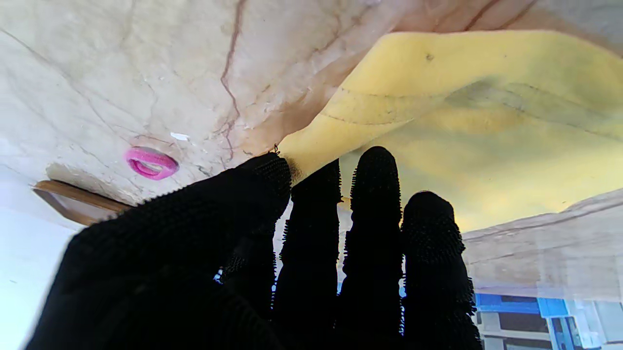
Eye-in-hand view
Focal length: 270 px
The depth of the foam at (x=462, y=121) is 102 mm.
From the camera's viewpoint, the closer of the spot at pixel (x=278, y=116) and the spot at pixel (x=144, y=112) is the spot at pixel (x=278, y=116).
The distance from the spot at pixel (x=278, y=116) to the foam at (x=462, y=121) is 76 mm.
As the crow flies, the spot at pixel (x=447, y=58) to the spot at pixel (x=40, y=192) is 448 mm.
